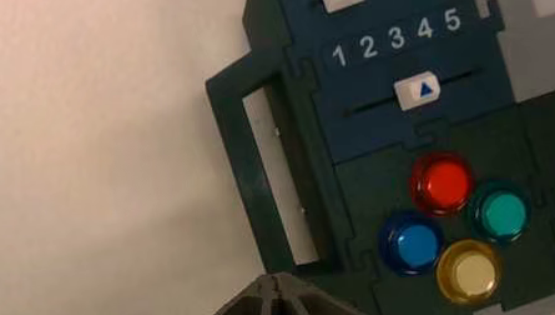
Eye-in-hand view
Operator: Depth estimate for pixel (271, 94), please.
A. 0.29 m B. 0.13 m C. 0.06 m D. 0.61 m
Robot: A
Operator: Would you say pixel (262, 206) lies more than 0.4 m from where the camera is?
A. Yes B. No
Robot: B
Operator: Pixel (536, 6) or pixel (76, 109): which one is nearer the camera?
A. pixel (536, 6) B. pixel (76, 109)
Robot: A
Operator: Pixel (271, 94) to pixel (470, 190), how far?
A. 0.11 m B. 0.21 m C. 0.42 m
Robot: A
